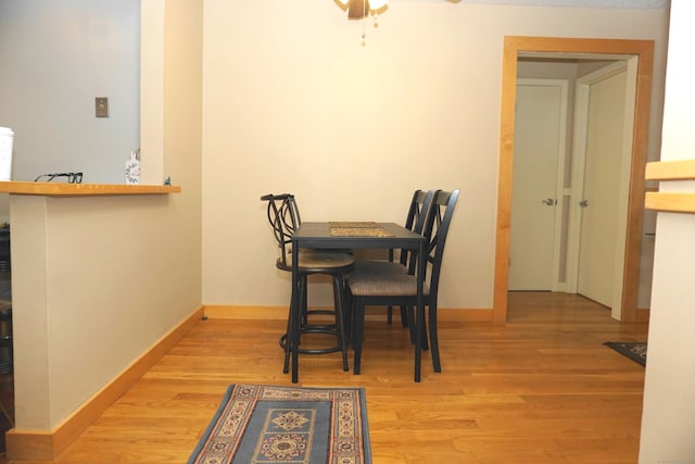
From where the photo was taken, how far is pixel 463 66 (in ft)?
10.6

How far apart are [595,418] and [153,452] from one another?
1798mm

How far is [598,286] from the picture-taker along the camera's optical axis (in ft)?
13.3

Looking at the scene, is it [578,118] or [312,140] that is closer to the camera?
[312,140]

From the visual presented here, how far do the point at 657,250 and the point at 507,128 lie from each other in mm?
2350

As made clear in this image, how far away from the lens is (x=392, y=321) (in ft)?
11.0

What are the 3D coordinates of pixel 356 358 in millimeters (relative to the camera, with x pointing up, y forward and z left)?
(-657, 2338, -48)

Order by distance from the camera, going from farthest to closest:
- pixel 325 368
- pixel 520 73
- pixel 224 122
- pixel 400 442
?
pixel 520 73
pixel 224 122
pixel 325 368
pixel 400 442

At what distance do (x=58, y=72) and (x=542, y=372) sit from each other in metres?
3.41

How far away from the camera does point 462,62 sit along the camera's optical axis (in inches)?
128

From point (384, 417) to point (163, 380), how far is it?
1124 millimetres

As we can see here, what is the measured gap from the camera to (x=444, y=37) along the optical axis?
127 inches

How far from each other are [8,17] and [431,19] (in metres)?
2.76

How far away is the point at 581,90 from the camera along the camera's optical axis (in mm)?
4289

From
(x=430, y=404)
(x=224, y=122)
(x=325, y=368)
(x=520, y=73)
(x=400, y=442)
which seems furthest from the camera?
(x=520, y=73)

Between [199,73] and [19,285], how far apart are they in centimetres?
205

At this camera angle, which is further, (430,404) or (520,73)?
(520,73)

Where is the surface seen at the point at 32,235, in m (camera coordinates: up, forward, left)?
(-0.01, 1.51, 1.06)

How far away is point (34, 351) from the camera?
154 cm

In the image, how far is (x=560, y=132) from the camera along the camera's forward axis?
436 cm

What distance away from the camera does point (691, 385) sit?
976mm

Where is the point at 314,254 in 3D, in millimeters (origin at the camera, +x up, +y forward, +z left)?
(-135, 2645, 195)

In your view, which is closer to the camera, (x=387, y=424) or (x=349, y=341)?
(x=387, y=424)
